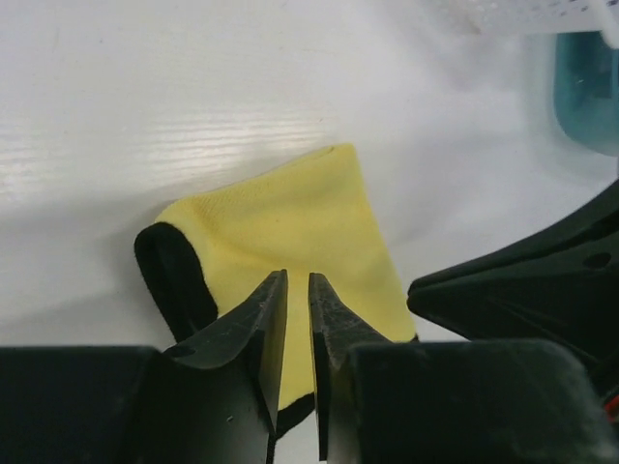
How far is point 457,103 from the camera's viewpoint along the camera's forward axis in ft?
1.09

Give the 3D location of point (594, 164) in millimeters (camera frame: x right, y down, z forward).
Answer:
(385, -99, 511)

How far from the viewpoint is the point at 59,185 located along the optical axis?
0.17m

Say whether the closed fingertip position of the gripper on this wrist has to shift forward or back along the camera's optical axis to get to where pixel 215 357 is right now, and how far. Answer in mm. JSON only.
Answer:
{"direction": "back", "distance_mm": 81}

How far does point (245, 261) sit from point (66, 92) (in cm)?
11.8

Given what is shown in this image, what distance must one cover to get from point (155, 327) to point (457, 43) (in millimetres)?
329

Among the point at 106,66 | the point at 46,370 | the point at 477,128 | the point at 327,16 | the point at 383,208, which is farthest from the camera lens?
the point at 477,128

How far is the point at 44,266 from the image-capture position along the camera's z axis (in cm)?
17.0

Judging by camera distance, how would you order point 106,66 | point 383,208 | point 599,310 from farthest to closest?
1. point 383,208
2. point 106,66
3. point 599,310

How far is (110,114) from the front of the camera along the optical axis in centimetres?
18.2

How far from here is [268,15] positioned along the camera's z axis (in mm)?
226

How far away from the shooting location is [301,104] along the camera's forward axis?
242 millimetres

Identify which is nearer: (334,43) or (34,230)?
(34,230)

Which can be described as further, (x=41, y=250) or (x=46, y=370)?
(x=41, y=250)

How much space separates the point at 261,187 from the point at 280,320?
0.10 metres

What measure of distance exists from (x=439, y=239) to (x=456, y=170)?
0.213 ft

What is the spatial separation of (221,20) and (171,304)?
0.16 metres

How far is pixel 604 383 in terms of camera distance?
0.15 m

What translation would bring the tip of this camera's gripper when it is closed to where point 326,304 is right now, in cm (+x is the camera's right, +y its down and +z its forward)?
(1.0, 0.2, -4.5)

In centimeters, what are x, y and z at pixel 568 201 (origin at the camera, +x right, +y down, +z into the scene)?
(32.1, -4.5, 47.0)

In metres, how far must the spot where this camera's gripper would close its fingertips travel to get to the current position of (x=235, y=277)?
0.07

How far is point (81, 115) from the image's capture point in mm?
175

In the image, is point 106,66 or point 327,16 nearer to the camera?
point 106,66

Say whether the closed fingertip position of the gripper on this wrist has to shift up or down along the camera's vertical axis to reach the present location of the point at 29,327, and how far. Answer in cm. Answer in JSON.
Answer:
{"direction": "down", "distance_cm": 2.4}

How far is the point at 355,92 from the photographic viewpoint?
0.27 metres

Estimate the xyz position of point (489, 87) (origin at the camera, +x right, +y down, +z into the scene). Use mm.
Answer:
(171, -144, 360)

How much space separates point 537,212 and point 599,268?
31.8 cm
